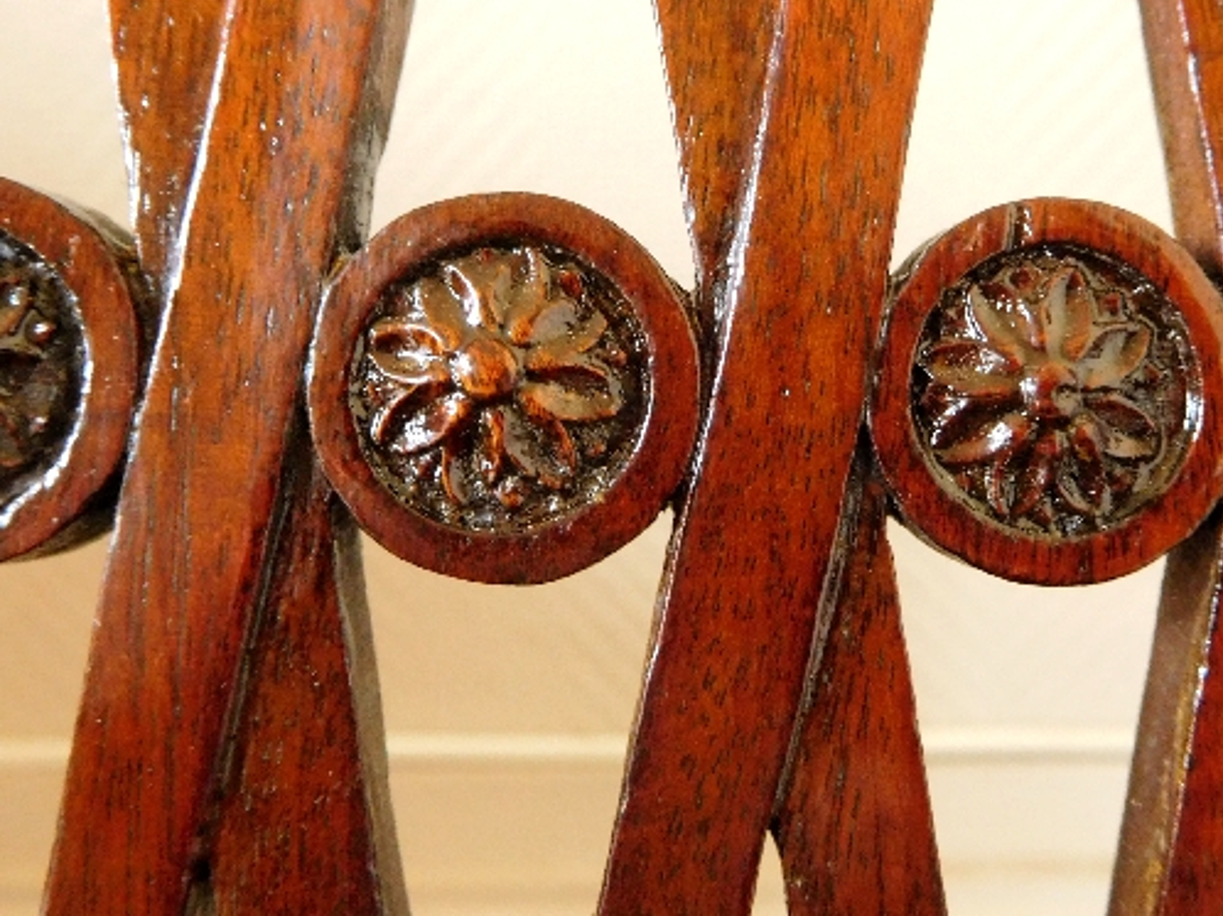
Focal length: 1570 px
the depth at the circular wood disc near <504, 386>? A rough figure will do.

18 centimeters

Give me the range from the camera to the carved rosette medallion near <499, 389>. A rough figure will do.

18 centimeters

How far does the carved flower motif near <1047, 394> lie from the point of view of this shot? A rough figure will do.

18 centimeters

